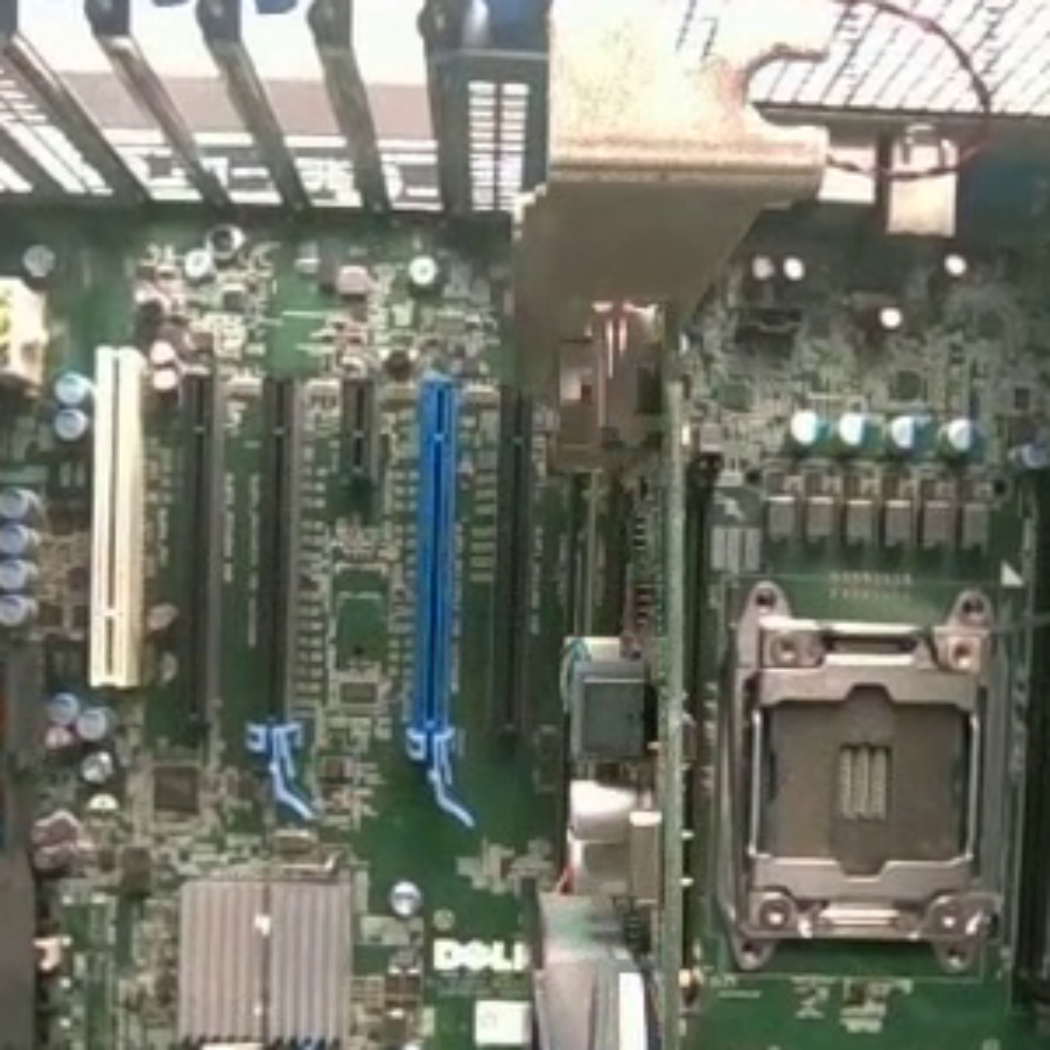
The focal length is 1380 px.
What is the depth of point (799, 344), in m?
0.363
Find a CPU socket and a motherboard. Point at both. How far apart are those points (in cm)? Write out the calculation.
CPU socket: pixel (852, 719), depth ≈ 36.6 cm
Motherboard: pixel (344, 617), depth ≈ 36.4 cm
Difference in the image plane ≈ 13.7 cm
Depth difference = 36.6 - 36.4 = 0.2 cm
Straight-line distance = √(difference in the image plane² + depth difference²) = √(13.7² + 0.2²) = 13.7 cm
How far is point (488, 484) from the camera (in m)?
0.362
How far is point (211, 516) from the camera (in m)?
0.359
